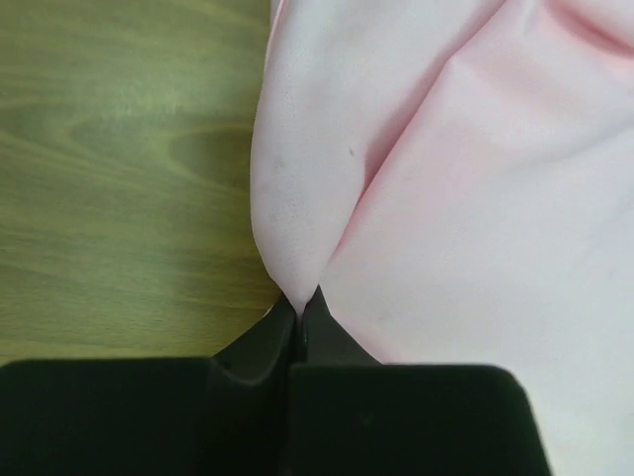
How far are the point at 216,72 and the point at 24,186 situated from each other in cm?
9.0

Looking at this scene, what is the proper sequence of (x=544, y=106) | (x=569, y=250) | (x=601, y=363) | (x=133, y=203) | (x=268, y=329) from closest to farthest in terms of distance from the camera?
(x=268, y=329), (x=133, y=203), (x=544, y=106), (x=569, y=250), (x=601, y=363)

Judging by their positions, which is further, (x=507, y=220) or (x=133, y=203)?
(x=507, y=220)

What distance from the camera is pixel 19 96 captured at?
14.6cm

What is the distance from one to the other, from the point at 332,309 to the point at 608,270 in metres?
0.16

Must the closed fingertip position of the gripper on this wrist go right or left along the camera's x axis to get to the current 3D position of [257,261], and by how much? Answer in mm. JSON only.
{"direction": "left", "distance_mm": 22}

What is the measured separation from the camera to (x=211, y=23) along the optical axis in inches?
5.96

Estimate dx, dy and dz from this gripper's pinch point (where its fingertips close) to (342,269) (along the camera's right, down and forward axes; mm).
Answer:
(17, -6, 35)

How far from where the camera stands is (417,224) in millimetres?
186

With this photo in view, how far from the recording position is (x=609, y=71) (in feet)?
0.60

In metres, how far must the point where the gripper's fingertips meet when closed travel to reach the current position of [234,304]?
0.05

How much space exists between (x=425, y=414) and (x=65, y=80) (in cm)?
17.5

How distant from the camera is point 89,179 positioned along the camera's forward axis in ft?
0.52

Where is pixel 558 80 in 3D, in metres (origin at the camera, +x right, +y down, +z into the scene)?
(0.112, -0.076, 0.180)

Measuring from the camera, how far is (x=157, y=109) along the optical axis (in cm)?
15.5

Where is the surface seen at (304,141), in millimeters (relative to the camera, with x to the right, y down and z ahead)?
(-6, -42, 163)

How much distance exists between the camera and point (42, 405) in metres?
0.03

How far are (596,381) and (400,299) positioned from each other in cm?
14.1

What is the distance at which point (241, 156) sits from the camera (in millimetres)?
165

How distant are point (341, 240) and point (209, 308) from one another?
6.9 cm

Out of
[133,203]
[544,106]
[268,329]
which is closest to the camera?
[268,329]

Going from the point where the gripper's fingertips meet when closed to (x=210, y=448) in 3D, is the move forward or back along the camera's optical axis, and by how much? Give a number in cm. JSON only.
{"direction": "back", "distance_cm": 11.2}

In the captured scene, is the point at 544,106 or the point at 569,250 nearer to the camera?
the point at 544,106

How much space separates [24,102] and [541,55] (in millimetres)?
219

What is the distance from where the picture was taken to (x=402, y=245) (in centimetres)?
18.7

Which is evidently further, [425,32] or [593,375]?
[593,375]

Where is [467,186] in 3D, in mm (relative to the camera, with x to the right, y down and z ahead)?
(71, -27, 186)
